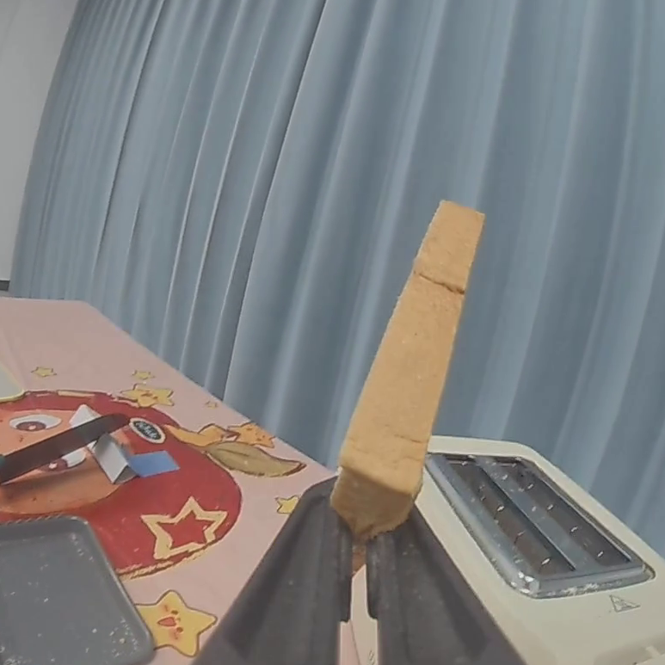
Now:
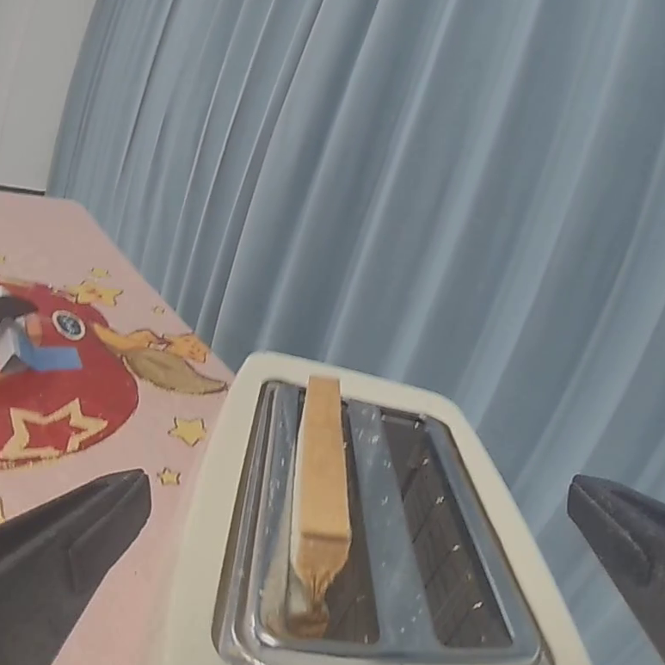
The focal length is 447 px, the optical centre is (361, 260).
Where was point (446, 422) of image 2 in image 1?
[531, 460]
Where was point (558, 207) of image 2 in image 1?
[538, 268]
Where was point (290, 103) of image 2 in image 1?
[276, 190]
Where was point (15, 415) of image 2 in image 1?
[148, 520]
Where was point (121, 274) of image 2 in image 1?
[163, 373]
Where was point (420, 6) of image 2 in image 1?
[390, 94]
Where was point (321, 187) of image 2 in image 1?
[315, 267]
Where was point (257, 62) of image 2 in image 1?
[236, 150]
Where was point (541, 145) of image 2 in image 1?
[516, 215]
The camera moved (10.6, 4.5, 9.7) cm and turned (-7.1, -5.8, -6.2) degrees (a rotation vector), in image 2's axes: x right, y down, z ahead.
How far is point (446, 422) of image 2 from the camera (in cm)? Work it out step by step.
Same point in image 1: (531, 460)
Lens distortion: too large to triangulate
Estimated depth ≈ 23.2 cm
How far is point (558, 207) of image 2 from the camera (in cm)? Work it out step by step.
Same point in image 1: (538, 268)
Lens distortion: too large to triangulate
Estimated depth ≈ 73.6 cm
